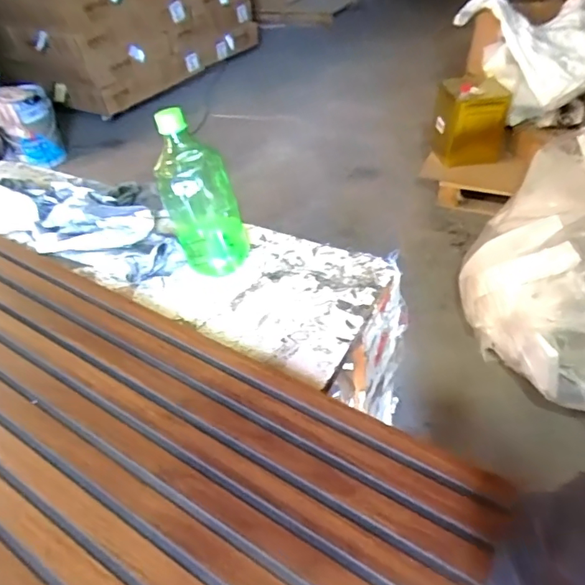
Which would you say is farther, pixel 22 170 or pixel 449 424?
pixel 449 424

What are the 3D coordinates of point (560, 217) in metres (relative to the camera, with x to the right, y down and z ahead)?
(0.821, -0.230, 1.481)

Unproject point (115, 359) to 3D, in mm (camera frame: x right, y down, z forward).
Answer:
(-191, 72, 522)

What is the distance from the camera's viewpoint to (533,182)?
1902 mm

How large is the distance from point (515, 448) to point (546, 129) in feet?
5.401

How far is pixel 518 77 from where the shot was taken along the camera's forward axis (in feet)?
7.273

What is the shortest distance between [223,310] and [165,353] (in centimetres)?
9.3

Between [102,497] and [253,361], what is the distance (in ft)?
0.603

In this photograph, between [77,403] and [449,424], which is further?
[449,424]

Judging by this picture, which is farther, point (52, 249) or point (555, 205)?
point (555, 205)

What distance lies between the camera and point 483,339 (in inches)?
60.21

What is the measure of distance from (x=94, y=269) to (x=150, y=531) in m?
0.386

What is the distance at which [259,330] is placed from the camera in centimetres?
55.3

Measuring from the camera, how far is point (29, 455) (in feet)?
1.460

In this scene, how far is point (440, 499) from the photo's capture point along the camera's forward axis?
15.13 inches

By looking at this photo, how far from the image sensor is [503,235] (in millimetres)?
1560

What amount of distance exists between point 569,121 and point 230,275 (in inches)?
88.36

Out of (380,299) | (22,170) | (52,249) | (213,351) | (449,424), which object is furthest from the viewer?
(449,424)

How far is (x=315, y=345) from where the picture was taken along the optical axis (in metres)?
0.535

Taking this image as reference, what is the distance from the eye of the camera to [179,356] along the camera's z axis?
515 millimetres

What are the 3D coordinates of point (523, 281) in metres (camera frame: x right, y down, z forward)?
(0.658, -0.031, 1.375)

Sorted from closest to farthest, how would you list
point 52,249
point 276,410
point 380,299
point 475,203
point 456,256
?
point 276,410, point 380,299, point 52,249, point 456,256, point 475,203

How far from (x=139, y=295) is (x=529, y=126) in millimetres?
2259
